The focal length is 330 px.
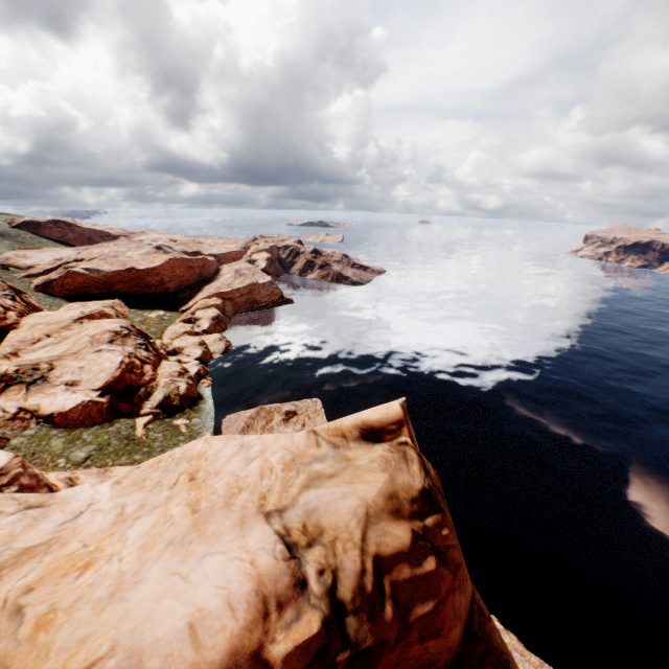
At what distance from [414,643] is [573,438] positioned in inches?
1758

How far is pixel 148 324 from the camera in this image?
2594 inches

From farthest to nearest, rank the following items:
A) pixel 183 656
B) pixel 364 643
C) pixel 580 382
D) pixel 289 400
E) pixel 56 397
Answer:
pixel 580 382 → pixel 289 400 → pixel 56 397 → pixel 364 643 → pixel 183 656

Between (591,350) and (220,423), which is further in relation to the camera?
(591,350)

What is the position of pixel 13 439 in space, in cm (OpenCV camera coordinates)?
(-3138, 1026, 3266)

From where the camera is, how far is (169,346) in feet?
183

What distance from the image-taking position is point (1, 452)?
14.6 m

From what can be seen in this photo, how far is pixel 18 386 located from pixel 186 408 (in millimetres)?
18104

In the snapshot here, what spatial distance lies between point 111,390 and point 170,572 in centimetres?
3971

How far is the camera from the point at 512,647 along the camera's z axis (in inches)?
897

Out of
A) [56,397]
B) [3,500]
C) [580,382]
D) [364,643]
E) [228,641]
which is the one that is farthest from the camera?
[580,382]

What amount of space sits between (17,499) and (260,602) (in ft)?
26.3

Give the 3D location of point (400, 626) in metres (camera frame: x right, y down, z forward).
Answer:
(1.74, 7.65, 8.76)

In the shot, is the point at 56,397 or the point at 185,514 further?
the point at 56,397

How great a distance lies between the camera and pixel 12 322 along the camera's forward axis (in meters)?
50.2

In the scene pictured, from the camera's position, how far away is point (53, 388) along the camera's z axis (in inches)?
1540

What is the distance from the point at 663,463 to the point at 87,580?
182 feet

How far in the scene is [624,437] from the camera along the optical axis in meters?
43.6

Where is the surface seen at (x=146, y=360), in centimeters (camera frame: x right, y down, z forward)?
(-2594, 354, 4625)

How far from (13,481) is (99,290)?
71973 millimetres

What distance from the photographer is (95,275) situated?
230 ft

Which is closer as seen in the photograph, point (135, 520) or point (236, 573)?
point (236, 573)

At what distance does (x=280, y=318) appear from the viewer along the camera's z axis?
79.2 metres
